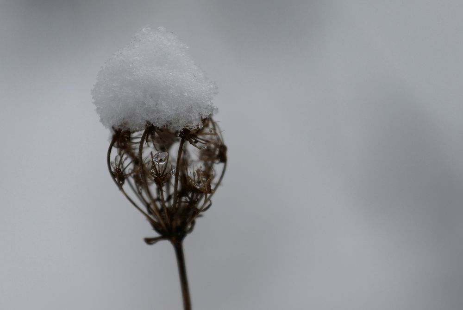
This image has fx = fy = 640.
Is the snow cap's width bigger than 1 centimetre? Yes.
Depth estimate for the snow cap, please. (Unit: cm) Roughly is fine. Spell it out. Fifteen centimetres.
